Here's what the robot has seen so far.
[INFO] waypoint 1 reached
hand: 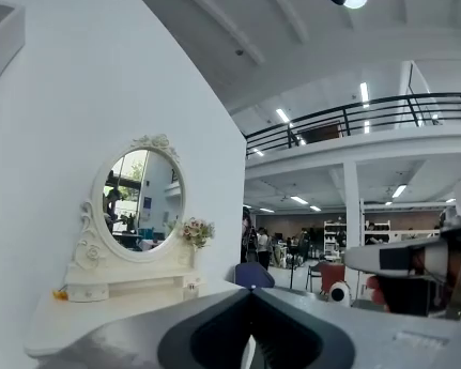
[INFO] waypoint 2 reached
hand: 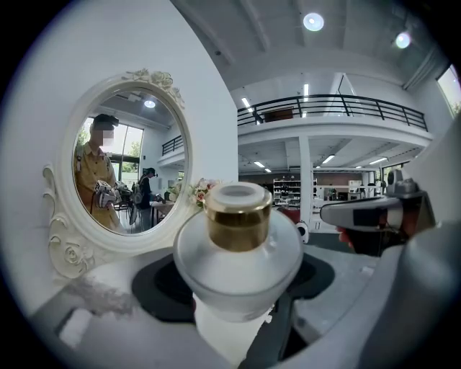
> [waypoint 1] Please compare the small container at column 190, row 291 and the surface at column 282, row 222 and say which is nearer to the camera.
The small container at column 190, row 291 sits closer.
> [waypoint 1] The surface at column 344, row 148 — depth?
Looks like 2.43 meters.
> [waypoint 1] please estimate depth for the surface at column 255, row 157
About 3.67 meters from the camera.
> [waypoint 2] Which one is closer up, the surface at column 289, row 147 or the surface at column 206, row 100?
Looks like the surface at column 206, row 100.
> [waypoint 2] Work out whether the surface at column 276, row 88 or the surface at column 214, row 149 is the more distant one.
The surface at column 276, row 88 is further.
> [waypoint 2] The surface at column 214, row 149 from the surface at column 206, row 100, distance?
~0.33 meters
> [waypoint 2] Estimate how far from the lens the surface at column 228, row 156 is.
About 0.89 meters.
